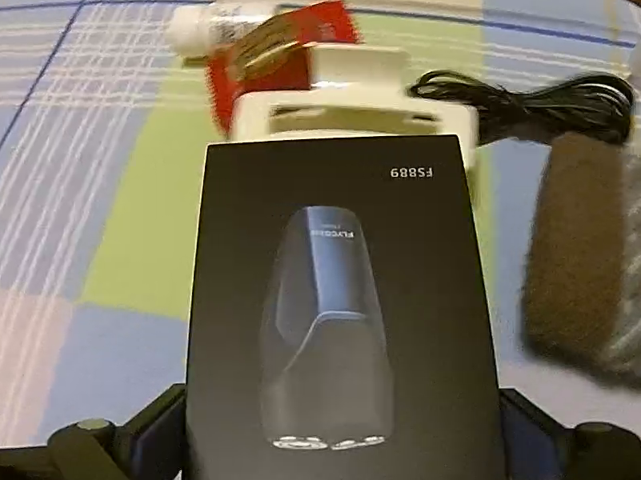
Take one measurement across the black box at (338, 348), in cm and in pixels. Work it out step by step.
True size ≈ 6.9 cm
Endpoints: (189, 348), (492, 348)
Size in pixels = 492 - 189 = 303 px
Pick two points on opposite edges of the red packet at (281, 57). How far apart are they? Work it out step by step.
True size ≈ 6.6 cm
Endpoints: (211, 95), (351, 20)
Size in pixels = √((351 - 211)² + (95 - 20)²) = 159 px
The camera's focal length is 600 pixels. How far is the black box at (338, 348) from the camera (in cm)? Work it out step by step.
Distance = focal length × true size / size in pixels = 600 × 6.9 / 303 = 13.7 cm
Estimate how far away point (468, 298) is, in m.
0.138
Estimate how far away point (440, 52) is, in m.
0.265
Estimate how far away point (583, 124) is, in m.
0.232
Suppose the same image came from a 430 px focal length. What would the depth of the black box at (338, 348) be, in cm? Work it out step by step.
Distance = focal length × true size / size in pixels = 430 × 6.9 / 303 = 9.8 cm
